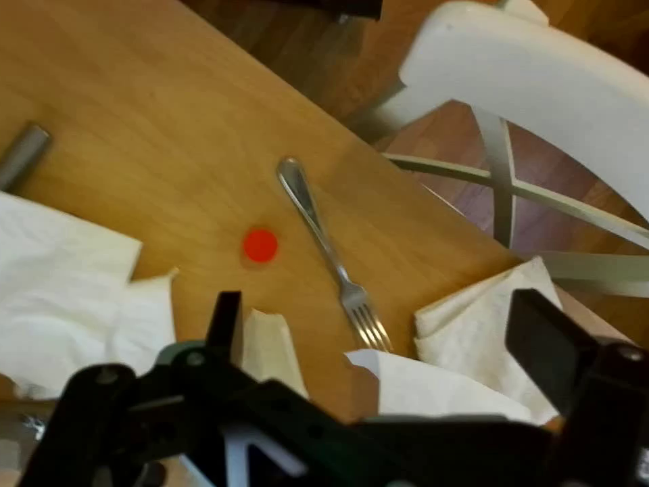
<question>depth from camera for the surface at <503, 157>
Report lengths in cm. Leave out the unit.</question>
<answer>52.2</answer>
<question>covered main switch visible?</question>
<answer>no</answer>
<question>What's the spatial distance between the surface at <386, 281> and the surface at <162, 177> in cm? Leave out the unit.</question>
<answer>24.1</answer>
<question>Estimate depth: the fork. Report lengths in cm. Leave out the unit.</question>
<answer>49.4</answer>
